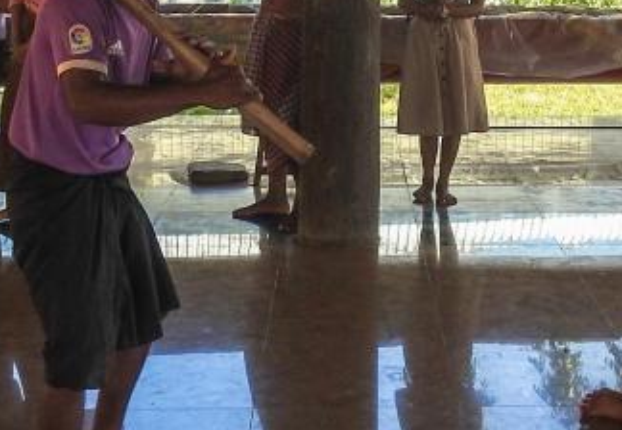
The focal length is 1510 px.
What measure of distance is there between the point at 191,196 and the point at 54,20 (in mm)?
4797

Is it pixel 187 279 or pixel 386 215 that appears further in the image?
pixel 386 215

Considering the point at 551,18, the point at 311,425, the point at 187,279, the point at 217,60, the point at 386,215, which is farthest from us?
the point at 551,18

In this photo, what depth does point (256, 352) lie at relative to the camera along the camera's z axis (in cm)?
532

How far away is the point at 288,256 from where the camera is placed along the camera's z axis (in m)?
6.76

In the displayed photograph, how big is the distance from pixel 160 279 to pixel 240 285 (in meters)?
2.37

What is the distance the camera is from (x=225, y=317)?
18.9 feet

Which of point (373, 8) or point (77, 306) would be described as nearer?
point (77, 306)

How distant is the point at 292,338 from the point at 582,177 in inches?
148

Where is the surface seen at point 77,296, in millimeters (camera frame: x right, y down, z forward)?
(-546, 191, 3559)

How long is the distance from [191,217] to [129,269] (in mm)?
3860

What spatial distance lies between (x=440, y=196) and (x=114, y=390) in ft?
13.4

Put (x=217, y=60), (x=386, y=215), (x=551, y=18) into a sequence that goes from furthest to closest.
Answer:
(x=551, y=18), (x=386, y=215), (x=217, y=60)

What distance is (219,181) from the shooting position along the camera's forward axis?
28.1 ft

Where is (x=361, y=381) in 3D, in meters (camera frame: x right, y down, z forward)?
(0.17, 0.54, 4.98)

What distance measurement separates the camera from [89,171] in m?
3.56

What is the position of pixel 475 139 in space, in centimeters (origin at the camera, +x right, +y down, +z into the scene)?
(111, -51, 1020)

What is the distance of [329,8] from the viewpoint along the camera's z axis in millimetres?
6890

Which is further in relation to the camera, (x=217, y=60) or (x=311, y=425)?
(x=311, y=425)

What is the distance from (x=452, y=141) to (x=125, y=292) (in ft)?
13.9

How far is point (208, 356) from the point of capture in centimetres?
528

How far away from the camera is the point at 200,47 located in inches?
142

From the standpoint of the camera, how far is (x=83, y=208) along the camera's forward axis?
3552 millimetres
